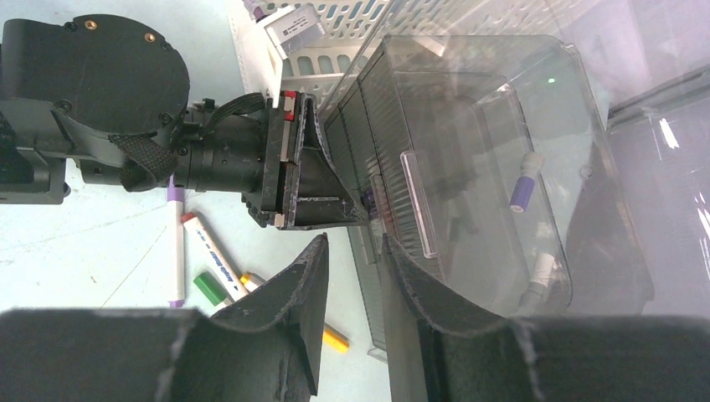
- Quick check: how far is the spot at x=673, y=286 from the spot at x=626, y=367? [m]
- approx. 0.569 meters
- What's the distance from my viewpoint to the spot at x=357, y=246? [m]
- approx. 0.363 meters
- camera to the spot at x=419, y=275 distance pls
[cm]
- approx. 10.0 centimeters
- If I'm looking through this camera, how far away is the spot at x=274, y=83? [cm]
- approx. 24.0 centimeters
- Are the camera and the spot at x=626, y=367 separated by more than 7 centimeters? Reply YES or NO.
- NO
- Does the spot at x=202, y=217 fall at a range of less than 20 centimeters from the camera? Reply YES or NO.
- NO
